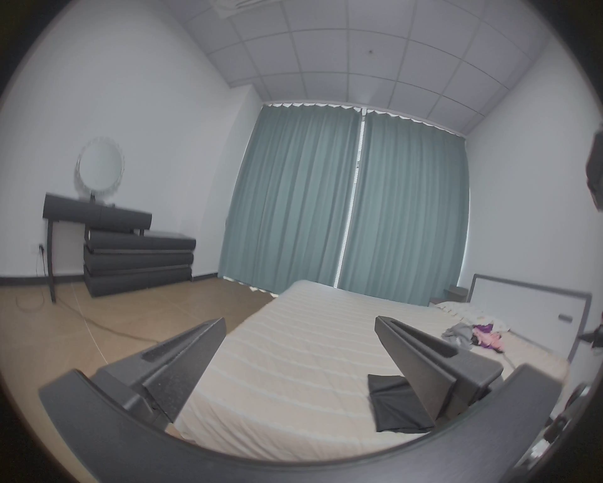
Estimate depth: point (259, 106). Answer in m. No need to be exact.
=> ~2.15 m
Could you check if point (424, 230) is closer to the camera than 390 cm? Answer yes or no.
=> Yes
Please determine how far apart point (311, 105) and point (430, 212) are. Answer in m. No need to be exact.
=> ~2.28 m
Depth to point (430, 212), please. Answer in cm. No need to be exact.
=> ~170 cm
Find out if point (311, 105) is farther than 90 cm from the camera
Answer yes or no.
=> Yes
